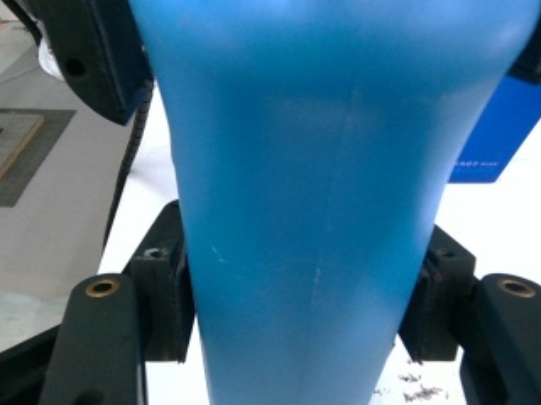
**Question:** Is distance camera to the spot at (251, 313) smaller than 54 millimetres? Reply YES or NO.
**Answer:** NO

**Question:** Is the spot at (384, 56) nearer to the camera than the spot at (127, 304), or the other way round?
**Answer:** the spot at (384, 56)

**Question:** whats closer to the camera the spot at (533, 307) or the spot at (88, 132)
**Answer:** the spot at (533, 307)

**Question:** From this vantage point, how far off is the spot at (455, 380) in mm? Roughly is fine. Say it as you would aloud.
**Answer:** two hundred fifty-two millimetres

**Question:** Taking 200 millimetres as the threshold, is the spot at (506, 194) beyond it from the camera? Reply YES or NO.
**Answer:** YES

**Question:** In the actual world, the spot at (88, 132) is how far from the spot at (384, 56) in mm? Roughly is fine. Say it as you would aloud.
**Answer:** one thousand seven hundred two millimetres

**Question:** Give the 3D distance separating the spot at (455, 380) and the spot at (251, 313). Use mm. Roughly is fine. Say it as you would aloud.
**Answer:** two hundred forty-five millimetres

